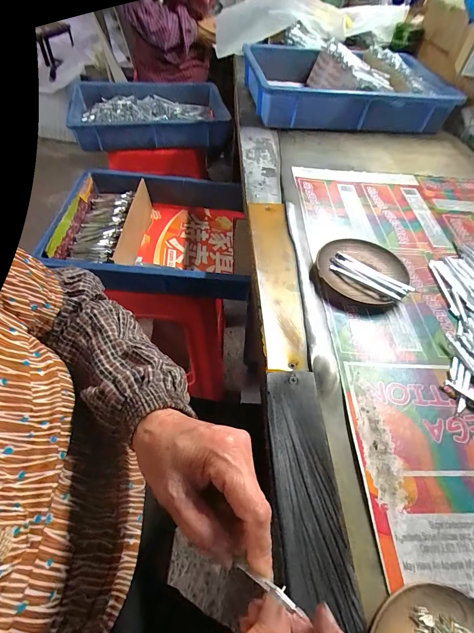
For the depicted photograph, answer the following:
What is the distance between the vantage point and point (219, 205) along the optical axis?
0.72 meters

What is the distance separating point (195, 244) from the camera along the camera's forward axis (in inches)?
26.29

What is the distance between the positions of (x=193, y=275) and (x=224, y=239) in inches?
7.52

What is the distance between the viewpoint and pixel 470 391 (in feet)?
1.04

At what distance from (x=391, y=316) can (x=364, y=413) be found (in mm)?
136

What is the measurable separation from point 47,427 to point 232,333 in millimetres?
897

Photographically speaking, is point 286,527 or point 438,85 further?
point 438,85

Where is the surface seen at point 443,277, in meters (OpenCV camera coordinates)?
(0.278, -0.053, 0.424)

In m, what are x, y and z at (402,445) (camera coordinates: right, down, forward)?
(0.150, 0.118, 0.286)

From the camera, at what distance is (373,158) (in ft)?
1.95

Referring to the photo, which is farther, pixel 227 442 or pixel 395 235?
pixel 395 235

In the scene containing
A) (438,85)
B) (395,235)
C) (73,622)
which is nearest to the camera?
(73,622)

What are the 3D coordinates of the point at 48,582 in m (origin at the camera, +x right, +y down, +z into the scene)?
(-0.135, 0.191, 0.225)

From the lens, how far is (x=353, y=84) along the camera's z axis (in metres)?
0.60

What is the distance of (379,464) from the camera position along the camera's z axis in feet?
0.90

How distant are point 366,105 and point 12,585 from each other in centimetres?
81.6

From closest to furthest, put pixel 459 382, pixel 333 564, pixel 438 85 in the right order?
pixel 333 564, pixel 459 382, pixel 438 85

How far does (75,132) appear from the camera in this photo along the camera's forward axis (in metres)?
0.82

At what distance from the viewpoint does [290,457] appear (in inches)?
10.50

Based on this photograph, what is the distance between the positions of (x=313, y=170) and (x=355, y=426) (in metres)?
0.46

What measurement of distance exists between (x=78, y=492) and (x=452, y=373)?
382mm

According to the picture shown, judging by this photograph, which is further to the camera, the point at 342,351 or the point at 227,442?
the point at 342,351

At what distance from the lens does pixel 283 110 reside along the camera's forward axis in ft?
2.13
